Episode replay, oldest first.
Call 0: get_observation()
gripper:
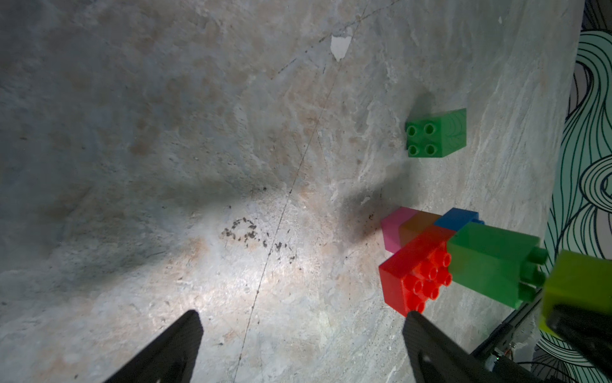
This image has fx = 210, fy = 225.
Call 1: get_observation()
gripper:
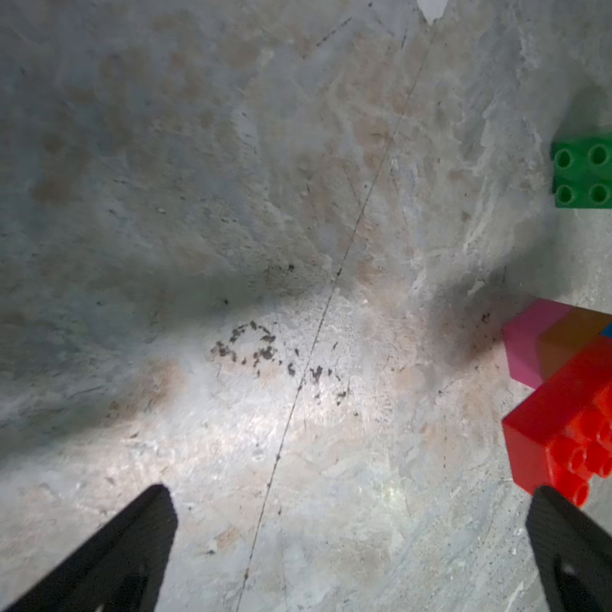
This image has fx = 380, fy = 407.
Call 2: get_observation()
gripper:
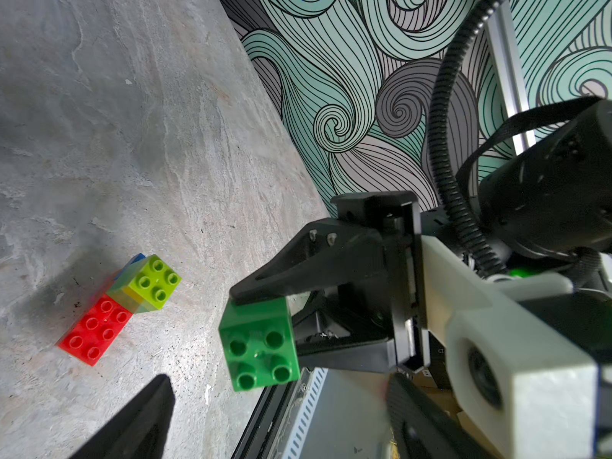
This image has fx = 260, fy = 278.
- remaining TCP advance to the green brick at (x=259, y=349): 1 inch
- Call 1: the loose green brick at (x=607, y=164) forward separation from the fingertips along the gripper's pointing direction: 4 inches
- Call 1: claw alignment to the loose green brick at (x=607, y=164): 5 inches right and 2 inches up
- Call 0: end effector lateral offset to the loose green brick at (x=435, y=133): 4 inches right
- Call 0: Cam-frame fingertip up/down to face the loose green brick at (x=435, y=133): up
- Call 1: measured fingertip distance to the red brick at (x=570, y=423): 3 inches
